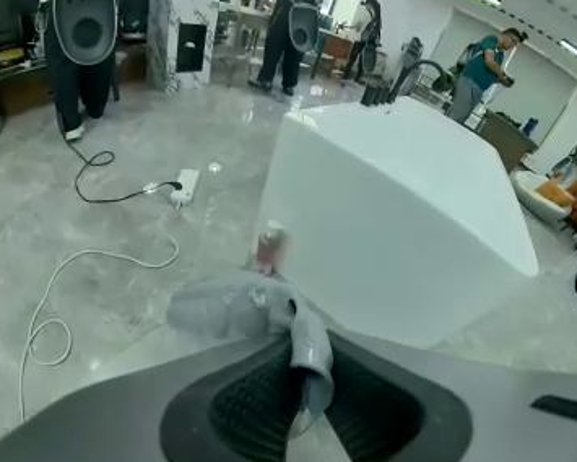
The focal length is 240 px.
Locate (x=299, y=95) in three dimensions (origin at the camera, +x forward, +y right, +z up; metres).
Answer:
(2.608, 0.122, 1.583)

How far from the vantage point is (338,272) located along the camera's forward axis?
28.91 inches

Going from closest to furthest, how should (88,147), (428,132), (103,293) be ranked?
(103,293)
(428,132)
(88,147)

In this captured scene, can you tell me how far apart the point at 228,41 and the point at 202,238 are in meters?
2.904

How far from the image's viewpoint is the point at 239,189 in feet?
3.996

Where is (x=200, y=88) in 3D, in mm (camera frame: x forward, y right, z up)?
(2054, -851, 1340)

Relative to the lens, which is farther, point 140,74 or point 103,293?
point 140,74

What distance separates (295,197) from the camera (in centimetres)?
70.3

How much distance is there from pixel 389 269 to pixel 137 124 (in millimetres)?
1708

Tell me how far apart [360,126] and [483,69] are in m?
2.724

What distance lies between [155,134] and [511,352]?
2330mm

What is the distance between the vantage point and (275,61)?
7.215 ft

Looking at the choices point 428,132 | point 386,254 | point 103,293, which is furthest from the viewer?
point 428,132

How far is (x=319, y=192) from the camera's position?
641mm

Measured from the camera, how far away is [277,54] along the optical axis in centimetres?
213.4

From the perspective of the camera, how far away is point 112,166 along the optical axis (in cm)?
110.6

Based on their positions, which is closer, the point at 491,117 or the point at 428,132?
the point at 428,132

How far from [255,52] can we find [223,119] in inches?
65.99

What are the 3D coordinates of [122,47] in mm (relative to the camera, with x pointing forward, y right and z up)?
(1692, -1572, 1663)

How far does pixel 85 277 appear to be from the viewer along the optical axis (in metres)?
0.719

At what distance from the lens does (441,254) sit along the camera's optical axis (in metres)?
0.506

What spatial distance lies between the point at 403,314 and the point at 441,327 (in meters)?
0.112

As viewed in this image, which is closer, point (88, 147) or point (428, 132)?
point (428, 132)
